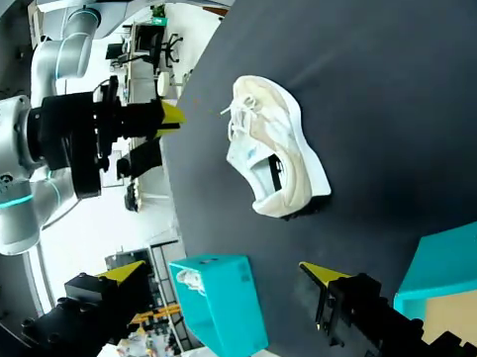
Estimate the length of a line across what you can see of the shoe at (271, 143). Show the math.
True span ≈ 13.2 cm
Edge pixels: (228, 160), (302, 131)
Apparent span = sqrt((302 - 228)^2 + (160 - 131)^2) = 79 px
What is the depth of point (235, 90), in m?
0.381
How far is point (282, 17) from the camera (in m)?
0.306
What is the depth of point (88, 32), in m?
0.400
